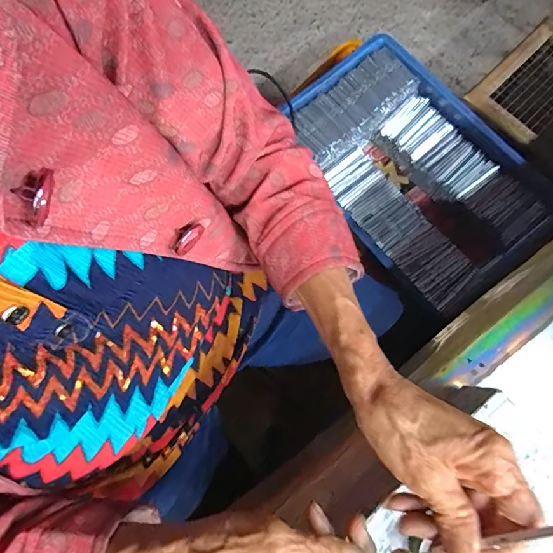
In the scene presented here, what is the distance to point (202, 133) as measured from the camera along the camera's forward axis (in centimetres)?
26.2

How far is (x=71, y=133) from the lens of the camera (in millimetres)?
194

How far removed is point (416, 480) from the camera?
21.2 cm

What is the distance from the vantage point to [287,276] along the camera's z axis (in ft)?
0.958

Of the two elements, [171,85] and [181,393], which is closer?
[171,85]

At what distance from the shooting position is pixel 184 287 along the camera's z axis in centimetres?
29.4

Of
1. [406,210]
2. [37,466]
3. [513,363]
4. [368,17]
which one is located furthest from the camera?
[368,17]

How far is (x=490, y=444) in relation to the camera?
205 millimetres

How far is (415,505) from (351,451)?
0.156 m

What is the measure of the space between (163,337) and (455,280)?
47.0cm

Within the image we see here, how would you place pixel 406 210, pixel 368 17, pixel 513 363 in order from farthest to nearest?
pixel 368 17 → pixel 406 210 → pixel 513 363

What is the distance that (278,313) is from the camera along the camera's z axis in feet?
1.443

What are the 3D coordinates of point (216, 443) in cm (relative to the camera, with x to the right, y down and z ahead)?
(-6.8, 19.1, 46.5)

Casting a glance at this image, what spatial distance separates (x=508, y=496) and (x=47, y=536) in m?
0.262

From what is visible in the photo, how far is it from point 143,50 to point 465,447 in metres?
0.260

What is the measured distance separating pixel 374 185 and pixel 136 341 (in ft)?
1.651

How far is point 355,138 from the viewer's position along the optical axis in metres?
0.696

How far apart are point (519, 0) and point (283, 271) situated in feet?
4.312

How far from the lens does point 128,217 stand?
9.44 inches

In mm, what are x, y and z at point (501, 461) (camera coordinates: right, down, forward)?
(114, 94, 202)

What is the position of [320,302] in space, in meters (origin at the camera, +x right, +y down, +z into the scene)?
(0.030, 0.018, 0.275)

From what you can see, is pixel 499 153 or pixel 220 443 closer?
pixel 220 443

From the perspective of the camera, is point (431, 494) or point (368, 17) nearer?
point (431, 494)
